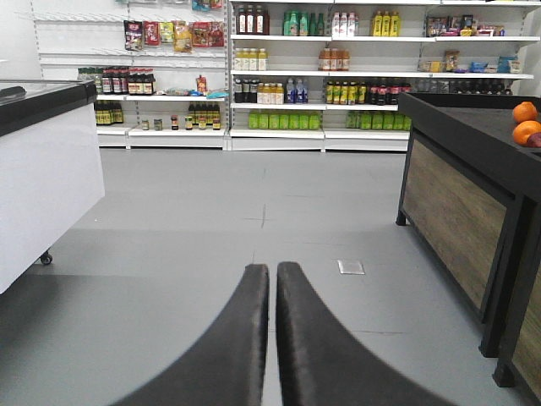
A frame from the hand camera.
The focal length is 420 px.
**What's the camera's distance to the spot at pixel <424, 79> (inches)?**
154.0 inches

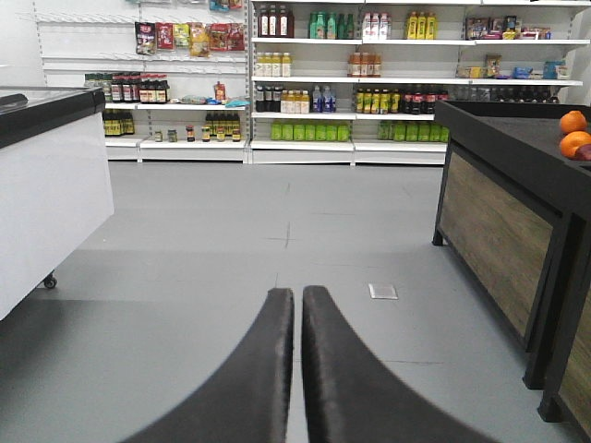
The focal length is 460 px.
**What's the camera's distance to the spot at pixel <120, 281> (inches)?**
79.4 inches

